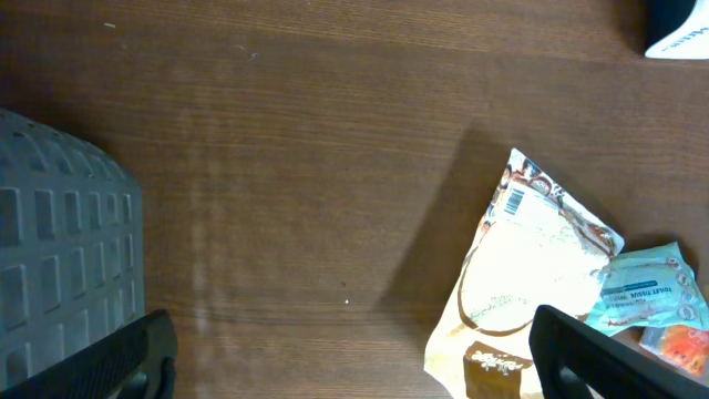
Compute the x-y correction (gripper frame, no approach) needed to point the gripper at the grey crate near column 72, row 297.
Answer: 16.7 cm left and 7.2 cm down.
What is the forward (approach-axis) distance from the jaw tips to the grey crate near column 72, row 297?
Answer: 9.2 cm.
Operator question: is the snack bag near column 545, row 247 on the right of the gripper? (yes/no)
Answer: Yes.
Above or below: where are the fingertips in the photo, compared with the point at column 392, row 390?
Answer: Above.
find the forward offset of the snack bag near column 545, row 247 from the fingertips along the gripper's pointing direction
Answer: 19.5 cm.
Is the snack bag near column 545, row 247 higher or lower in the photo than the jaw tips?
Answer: Higher.
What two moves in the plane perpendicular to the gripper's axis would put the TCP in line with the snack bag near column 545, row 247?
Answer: 16.7 cm right and 10.4 cm down.
